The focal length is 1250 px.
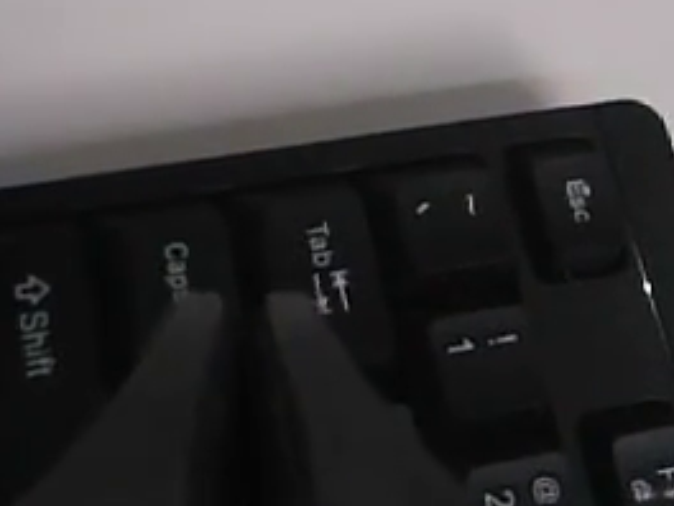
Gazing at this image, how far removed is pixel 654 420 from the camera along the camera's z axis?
175 millimetres

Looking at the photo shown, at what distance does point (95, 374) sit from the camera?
0.506 ft

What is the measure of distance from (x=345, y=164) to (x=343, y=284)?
1.8 centimetres

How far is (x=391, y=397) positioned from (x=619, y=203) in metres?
0.044

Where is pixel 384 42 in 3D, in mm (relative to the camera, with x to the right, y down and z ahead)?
(8, -33, 199)

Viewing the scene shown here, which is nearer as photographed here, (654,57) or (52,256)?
(52,256)

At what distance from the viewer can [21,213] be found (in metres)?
0.159

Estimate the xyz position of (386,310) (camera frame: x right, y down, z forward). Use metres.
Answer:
(0.006, 0.007, 0.166)

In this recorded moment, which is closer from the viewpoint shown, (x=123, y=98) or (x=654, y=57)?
(x=123, y=98)

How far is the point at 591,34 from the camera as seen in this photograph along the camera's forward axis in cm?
21.1

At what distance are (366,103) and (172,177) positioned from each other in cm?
4.1

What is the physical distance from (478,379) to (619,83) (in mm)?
67

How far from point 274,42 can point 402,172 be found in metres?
0.035

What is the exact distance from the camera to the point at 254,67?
191mm

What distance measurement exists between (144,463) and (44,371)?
2.81 inches

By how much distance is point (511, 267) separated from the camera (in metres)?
0.174

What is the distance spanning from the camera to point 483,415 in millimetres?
167

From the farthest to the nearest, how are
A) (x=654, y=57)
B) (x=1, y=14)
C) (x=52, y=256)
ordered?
(x=654, y=57)
(x=1, y=14)
(x=52, y=256)

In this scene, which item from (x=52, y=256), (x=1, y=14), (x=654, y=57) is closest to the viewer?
(x=52, y=256)

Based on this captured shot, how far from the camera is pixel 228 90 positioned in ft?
0.620

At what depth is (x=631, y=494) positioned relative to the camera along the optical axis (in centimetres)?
16.9

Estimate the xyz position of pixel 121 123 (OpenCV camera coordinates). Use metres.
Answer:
(-0.032, -0.019, 0.183)

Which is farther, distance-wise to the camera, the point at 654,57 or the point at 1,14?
the point at 654,57
